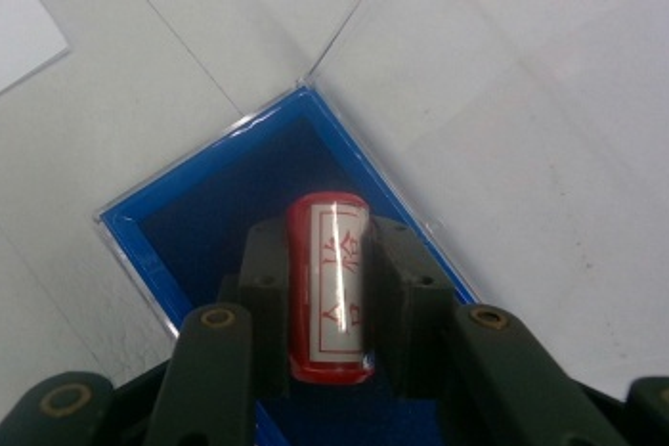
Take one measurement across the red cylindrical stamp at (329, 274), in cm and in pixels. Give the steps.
True size ~ 4.1 cm
Opposite edges: (327, 192), (332, 383)
Apparent size = sqrt((332 - 327)**2 + (383 - 192)**2) = 191 px
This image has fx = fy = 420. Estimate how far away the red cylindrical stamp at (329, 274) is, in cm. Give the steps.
Depth = focal length * true size / apparent size = 420 * 4.1 / 191 = 9.0 cm
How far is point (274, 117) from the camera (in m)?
0.14
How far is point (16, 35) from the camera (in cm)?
15.3
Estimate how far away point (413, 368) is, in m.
0.07
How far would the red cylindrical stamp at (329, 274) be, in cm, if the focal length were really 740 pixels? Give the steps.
Depth = focal length * true size / apparent size = 740 * 4.1 / 191 = 15.9 cm
